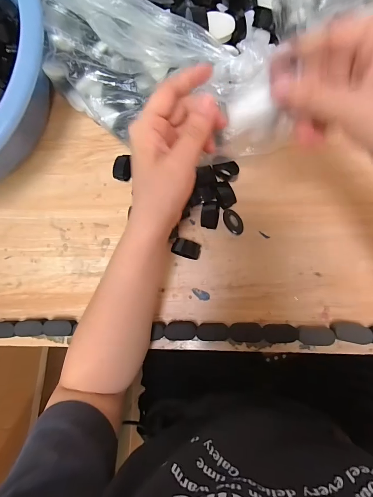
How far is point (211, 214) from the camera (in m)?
0.34
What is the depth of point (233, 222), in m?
0.34
